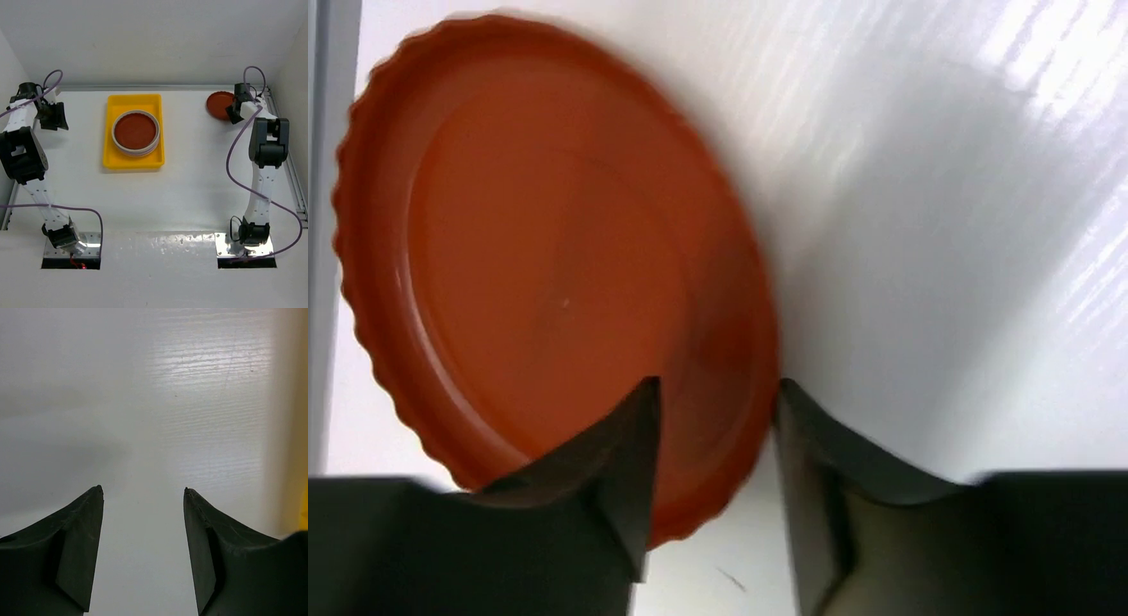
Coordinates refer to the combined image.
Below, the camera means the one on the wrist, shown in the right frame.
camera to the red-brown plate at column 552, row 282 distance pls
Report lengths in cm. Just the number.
17.6
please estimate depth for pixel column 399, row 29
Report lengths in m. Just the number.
0.170
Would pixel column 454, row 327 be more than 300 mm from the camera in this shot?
nope
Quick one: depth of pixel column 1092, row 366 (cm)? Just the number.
11.9
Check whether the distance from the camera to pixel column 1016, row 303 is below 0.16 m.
yep
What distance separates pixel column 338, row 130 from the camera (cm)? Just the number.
19.8
